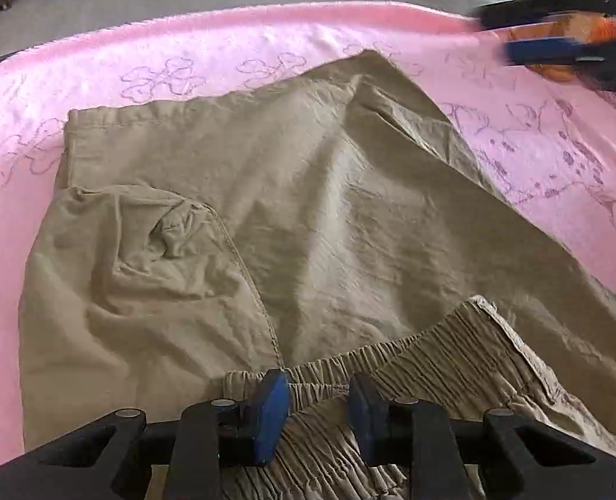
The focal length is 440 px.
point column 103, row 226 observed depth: 18.6 cm
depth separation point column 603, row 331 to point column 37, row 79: 13.1 cm
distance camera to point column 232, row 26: 37.9 cm
